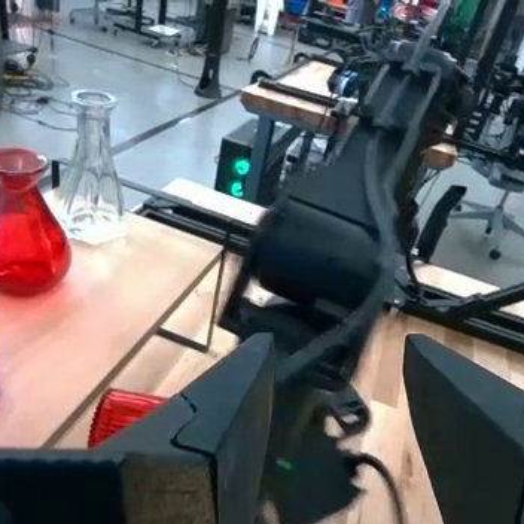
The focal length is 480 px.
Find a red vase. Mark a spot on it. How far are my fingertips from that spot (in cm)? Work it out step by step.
Where the fingertips would meet: at (346, 356), depth ≈ 11.0 cm
Red vase: at (20, 244), depth ≈ 35.5 cm
Ahead = object depth − fingertip depth = 35.5 − 11.0 = 24.5 cm
Right of the fingertips ≈ -21.9 cm
Down from the fingertips ≈ -3.9 cm
Total distance = √(ahead² + right² + down²) = √(24.5² + (-21.9)² + (-3.9)²) = 33.1 cm
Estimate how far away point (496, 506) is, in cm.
6.8
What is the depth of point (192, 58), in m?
5.261
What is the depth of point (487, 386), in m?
0.078
